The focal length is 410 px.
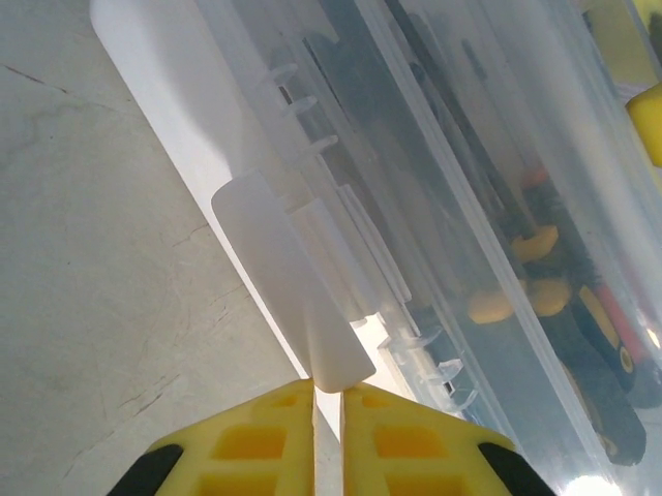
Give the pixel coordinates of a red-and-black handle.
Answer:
[610, 326]

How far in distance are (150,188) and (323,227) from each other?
3.16 inches

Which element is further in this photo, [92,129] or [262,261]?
[92,129]

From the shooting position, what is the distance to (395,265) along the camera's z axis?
0.110 metres

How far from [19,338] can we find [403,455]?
0.362 ft

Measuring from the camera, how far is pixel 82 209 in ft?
0.434

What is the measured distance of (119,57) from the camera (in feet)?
0.463

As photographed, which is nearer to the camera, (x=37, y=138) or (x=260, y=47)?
(x=260, y=47)

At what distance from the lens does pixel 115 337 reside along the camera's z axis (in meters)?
0.128

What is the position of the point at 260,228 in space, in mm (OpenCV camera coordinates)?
(-15, -5, 91)

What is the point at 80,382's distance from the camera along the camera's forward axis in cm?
12.0

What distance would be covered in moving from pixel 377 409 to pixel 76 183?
12.0 cm

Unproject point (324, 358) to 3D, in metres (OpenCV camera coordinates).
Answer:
(0.000, 0.024, 0.089)

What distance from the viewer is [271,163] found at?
0.106 m

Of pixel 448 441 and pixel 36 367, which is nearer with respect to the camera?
pixel 448 441

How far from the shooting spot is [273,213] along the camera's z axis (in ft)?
0.298

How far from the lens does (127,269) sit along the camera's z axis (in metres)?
0.136

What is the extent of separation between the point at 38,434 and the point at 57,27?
134 millimetres
